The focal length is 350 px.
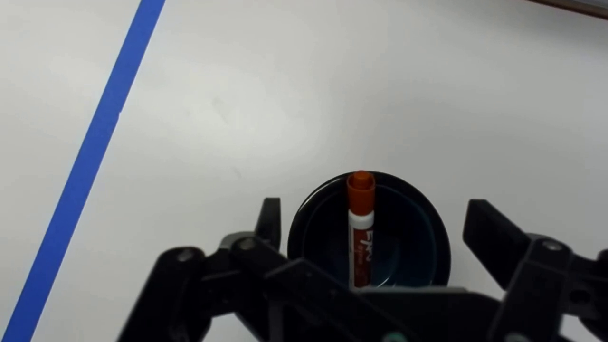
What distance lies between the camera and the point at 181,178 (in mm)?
326

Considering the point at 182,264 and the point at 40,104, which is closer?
the point at 182,264

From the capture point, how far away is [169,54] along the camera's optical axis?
0.348 metres

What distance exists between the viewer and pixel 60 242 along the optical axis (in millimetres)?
317

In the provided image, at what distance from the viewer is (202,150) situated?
33.0 cm

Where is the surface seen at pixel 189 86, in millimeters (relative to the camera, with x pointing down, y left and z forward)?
(-84, 114, 342)

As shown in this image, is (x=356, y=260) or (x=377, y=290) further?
(x=356, y=260)

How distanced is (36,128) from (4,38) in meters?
0.105

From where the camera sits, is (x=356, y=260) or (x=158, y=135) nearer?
(x=356, y=260)

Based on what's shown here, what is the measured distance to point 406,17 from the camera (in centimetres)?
35.4

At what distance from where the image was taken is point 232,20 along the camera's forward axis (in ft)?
1.163

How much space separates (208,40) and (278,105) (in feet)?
0.326

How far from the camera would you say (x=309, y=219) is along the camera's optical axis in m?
0.235

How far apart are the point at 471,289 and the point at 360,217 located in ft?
0.494

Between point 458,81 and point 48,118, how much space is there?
400mm

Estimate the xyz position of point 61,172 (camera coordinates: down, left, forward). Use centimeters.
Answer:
(0.0, 23.0, 32.8)

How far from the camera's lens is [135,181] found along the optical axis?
32.6 cm
